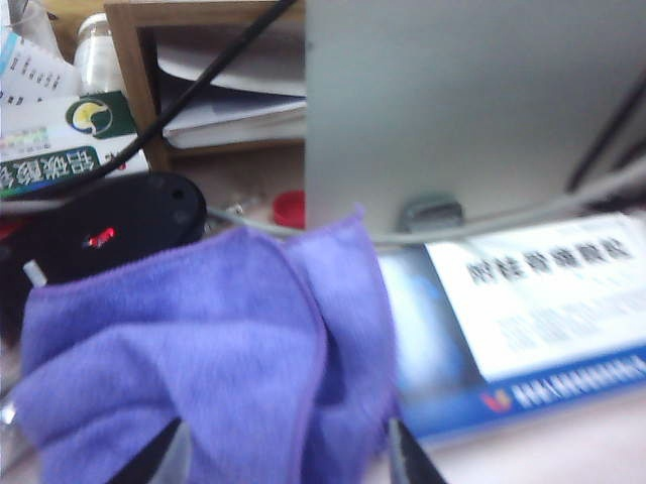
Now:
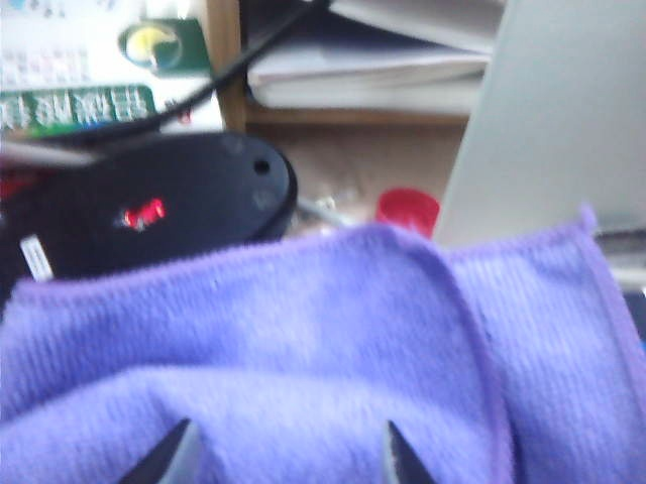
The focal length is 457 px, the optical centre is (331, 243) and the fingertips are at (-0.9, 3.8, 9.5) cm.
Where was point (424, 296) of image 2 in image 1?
[273, 266]
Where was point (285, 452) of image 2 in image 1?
[197, 359]
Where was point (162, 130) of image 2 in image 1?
[105, 176]
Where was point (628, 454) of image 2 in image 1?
[378, 332]
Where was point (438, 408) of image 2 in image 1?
[287, 325]
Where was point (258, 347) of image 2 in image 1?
[186, 309]
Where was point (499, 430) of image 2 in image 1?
[318, 330]
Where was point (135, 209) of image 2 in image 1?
[96, 233]
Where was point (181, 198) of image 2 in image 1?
[124, 222]
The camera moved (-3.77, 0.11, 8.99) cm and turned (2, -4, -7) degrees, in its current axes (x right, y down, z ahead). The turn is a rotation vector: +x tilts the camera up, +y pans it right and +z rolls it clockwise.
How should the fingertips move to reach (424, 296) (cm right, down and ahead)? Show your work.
Match in image 1: (273, 266)
Lens distortion: small
Corrected for the turn = (273, 266) rotated by (-2, 4, 7) degrees = (302, 277)
Parallax in x = 302 - 424 = -122 px
Pixels from centre = 302 - 331 = -29 px
Depth = (focal length · move right - pixels from centre · move ahead) / parallax = (457 · (-3.77) - (-29) · 8.99) / (-122) = (-1722.89 - (-260.71)) / (-122) = -1462.18 / (-122) = 12.0 cm
Right of the camera = (x - centre x) · depth / focal length = (424 - 331) · 12.0 / 457 = 2.4 cm
Down from the camera = (y - centre y) · depth / focal length = (296 - 243) · 12.0 / 457 = 1.4 cm
Offset = (right, down, depth) - fingertips = (2.4, 1.4, 12.0) - (-0.9, 3.8, 9.5) = (3.3, -2.4, 2.5) cm
Between the fingers? no
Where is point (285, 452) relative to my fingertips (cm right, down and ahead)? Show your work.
Match in image 1: (197, 359)
Lens distortion: small
Corrected for the turn = (197, 359) rotated by (-2, 4, 7) degrees = (216, 359)
Parallax in y = 359 - 452 = -93 px
Pixels from centre = 359 - 243 = 116 px
Depth = (focal length · move down - pixels from centre · move ahead) / parallax = (457 · 0.11 - 116 · 8.99) / (-93) = (50.27 - 1042.84) / (-93) = -992.57 / (-93) = 10.7 cm
Right of the camera = (x - centre x) · depth / focal length = (285 - 331) · 10.7 / 457 = -1.1 cm
Down from the camera = (y - centre y) · depth / focal length = (452 - 243) · 10.7 / 457 = 4.9 cm
Offset = (right, down, depth) - fingertips = (-1.1, 4.9, 10.7) - (-0.9, 3.8, 9.5) = (-0.2, 1.1, 1.2) cm
Between the fingers? maybe
